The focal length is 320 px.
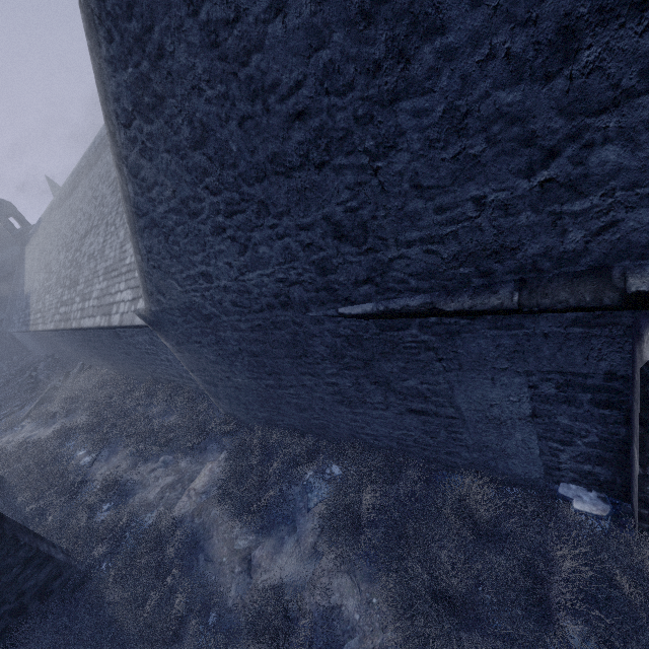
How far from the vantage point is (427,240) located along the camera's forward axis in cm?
254

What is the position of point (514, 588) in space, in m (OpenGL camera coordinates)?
(1.79, -2.48, -3.05)

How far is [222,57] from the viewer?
95.6 inches

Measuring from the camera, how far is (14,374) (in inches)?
898

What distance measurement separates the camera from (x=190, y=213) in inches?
145

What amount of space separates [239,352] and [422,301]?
3.30 m

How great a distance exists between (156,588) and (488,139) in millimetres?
6470

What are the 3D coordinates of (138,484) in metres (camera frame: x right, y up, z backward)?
(-4.18, -3.59, -7.29)

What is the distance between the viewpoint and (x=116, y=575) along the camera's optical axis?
5355 millimetres

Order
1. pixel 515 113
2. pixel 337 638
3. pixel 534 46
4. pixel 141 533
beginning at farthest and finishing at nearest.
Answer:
pixel 141 533, pixel 337 638, pixel 515 113, pixel 534 46

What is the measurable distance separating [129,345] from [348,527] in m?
8.72

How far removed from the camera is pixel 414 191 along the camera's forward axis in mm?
2354

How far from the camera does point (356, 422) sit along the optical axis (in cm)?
481

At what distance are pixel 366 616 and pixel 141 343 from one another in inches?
325

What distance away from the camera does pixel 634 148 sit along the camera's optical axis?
66.1 inches

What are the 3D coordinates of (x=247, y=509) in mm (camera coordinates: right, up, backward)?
(-1209, -2923, -5125)

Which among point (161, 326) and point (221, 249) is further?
point (161, 326)

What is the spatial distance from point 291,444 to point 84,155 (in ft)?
63.3

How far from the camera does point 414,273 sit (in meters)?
2.79

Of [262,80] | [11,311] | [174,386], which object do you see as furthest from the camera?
[11,311]

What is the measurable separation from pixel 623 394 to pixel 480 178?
82.7 inches

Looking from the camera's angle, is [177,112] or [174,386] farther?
[174,386]

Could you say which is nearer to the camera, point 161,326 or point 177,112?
point 177,112
